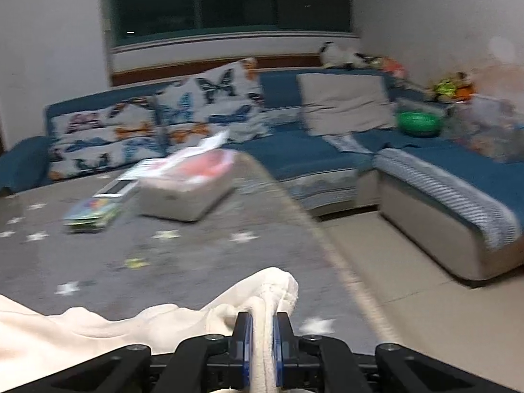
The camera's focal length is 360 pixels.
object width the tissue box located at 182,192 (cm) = 8.0
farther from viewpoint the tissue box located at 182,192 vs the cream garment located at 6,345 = tissue box
